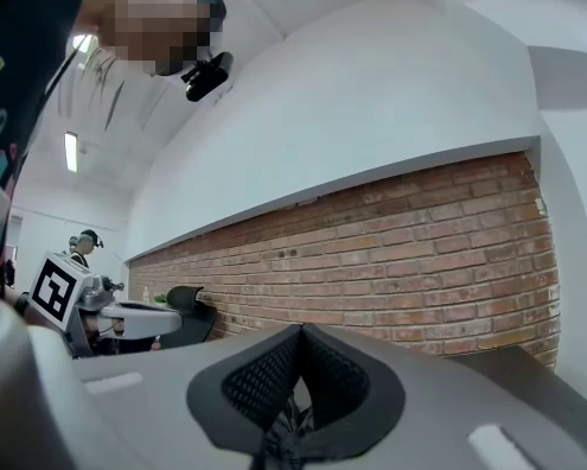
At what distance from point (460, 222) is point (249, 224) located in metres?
1.021

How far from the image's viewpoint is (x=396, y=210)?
0.612 metres

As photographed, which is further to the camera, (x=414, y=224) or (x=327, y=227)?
(x=327, y=227)

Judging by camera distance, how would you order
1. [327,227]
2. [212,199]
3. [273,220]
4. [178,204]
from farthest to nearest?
[178,204]
[212,199]
[273,220]
[327,227]

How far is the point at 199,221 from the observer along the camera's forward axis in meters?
1.158

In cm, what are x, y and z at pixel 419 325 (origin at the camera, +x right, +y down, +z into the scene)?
(43.0, 31.4, 49.4)

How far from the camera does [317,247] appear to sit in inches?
30.60

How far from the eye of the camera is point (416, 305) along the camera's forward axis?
20.25 inches

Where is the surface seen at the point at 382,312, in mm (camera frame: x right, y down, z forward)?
(322, 284, 576)

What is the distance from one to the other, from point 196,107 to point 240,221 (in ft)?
6.299

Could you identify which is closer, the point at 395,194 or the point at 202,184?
the point at 395,194

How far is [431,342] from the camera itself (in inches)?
18.02

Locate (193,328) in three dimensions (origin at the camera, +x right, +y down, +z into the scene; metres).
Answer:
(-0.630, 0.582, 0.974)

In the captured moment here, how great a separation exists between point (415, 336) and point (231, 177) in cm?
117.8

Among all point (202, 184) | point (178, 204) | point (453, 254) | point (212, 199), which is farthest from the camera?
point (178, 204)

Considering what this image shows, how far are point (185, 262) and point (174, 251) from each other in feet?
1.082

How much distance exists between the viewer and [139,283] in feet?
8.414

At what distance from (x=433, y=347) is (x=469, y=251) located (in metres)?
0.351

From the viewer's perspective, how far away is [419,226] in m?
0.557

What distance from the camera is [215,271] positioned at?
119.2 cm

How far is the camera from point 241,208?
35.75 inches

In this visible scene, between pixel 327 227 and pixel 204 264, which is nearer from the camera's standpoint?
pixel 327 227

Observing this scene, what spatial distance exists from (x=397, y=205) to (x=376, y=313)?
414 millimetres
